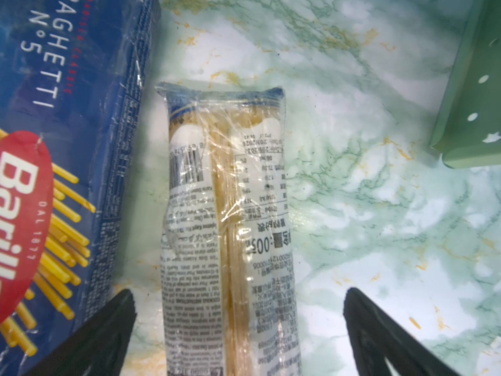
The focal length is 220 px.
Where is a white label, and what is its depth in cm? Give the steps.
Position in the image: (190, 241)
Edge pixels: (161, 252), (219, 249)
Size in pixels = √((219 − 161)² + (252 − 249)²) = 58 px
Physical size ≈ 3.2 cm
Depth = focal length × physical size ÷ size in pixels = 220 × 3.2 ÷ 58 = 12.1 cm
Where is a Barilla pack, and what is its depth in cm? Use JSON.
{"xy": [26, 266], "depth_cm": 10.1}
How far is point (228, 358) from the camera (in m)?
0.112
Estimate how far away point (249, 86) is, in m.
0.159
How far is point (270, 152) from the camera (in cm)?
12.8
